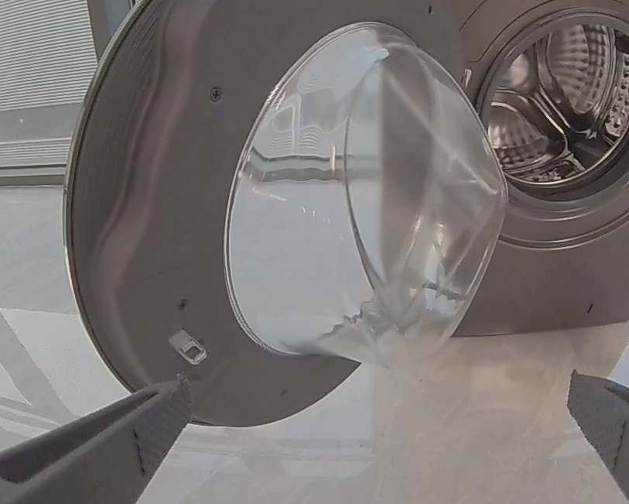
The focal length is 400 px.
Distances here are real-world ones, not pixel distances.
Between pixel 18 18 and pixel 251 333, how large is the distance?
155.7cm

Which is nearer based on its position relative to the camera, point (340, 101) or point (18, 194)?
point (340, 101)

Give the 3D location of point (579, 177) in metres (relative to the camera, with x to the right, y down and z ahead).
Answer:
(0.458, -0.117, 0.597)

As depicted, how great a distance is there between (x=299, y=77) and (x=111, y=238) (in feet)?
0.468

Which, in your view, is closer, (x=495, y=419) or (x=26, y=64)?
(x=495, y=419)

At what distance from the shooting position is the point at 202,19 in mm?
175

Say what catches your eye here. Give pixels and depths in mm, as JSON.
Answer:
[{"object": "open door", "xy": [247, 162], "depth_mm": 233}]

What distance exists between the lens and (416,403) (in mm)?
685

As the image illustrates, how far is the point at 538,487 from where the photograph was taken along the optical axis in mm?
530

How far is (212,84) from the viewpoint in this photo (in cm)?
19.5

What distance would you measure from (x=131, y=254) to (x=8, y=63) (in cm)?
161.4

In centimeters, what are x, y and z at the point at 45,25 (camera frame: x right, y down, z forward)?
(-95.9, -72.7, 112.7)

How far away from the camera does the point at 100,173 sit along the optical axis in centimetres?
18.8

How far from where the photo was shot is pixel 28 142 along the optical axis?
1.418m

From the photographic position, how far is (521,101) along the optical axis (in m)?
0.736

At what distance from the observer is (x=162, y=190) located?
202 mm

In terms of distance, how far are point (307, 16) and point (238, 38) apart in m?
0.053

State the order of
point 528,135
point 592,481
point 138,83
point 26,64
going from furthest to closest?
point 26,64 → point 528,135 → point 592,481 → point 138,83
